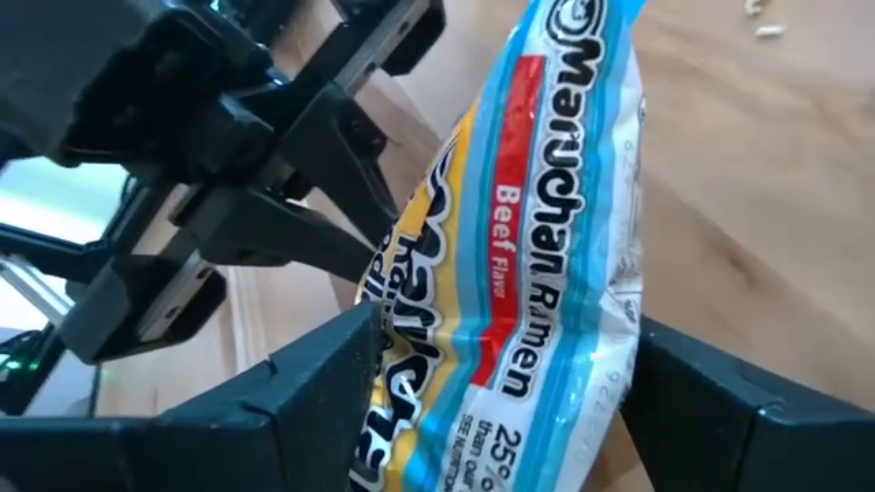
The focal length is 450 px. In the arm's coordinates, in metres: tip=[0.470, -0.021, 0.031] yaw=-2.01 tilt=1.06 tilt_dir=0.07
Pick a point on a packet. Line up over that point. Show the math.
Packet: at (502, 279)
Spot straight below the gripper: (488, 323)
Error right in the image ≈ 0.014 m
Error up in the image ≈ 0.003 m
Image right, in the arm's axes = (cos(yaw), sin(yaw)) = (cos(-2.01), sin(-2.01)) = (-0.425, -0.905)
Image up, in the arm's axes = (-sin(yaw), cos(yaw)) = (0.905, -0.425)
Move = error right · image right + error up · image up = 0.014 · (-0.425, -0.905) + 0.003 · (0.905, -0.425) = (-0.003, -0.014) m
New position = tip + move = (0.470, -0.021) + (-0.003, -0.014) = (0.467, -0.035) m
Distance to move = √((-0.003)² + (-0.014)²) = 0.014 m
Lined up before moving (within 0.02 m)? 0.014 < 0.02, so yes
